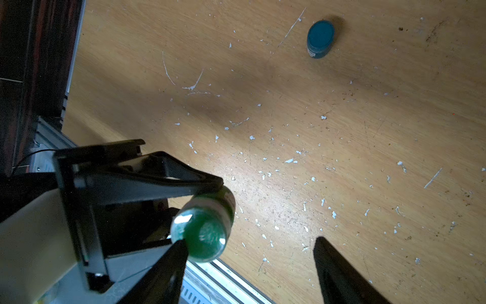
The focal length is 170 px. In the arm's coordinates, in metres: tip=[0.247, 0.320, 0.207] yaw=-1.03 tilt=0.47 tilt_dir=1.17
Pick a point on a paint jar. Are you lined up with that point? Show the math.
Paint jar: at (319, 36)
Going straight down, the gripper lands at: (281, 172)
Error right in the picture ≈ 0.048 m
Error up in the picture ≈ 0.177 m
Picture right, in the arm's axes = (cos(yaw), sin(yaw)) = (cos(-1.03), sin(-1.03)) = (0.515, -0.857)
Picture up, in the arm's axes = (-sin(yaw), cos(yaw)) = (0.857, 0.515)
Move = error right × picture right + error up × picture up = 0.048 × (0.515, -0.857) + 0.177 × (0.857, 0.515) = (0.176, 0.050) m
New position = tip + move = (0.247, 0.320) + (0.176, 0.050) = (0.423, 0.370) m
Length of the move = √(0.176² + 0.050²) = 0.183 m
Lined up (within 0.02 m)? 0.183 ≥ 0.02, so no
